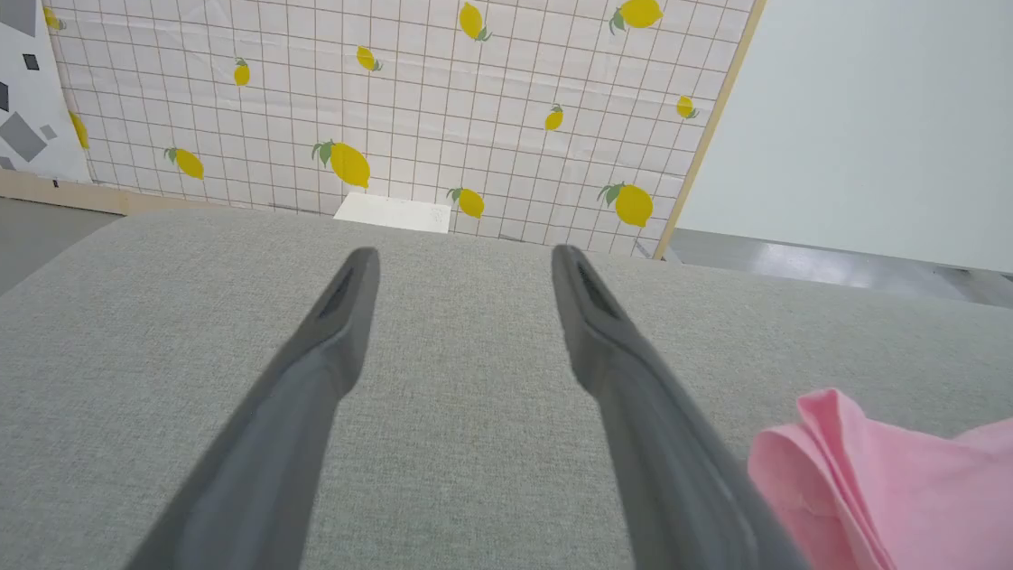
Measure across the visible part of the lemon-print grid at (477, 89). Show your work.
Actual span: about 123.1 cm
Edges: (56, 37), (707, 118)
Apparent span = sqrt((707 - 56)^2 + (118 - 37)^2) = 656 px
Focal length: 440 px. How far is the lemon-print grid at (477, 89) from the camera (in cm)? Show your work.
Depth = focal length * actual span / apparent span = 440 * 123.1 / 656 = 82.6 cm
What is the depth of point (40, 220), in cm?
95.3
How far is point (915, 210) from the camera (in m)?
1.061
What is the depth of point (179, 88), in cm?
83.8
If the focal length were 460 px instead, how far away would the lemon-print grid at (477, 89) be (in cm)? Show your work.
Depth = focal length * actual span / apparent span = 460 * 123.1 / 656 = 86.3 cm
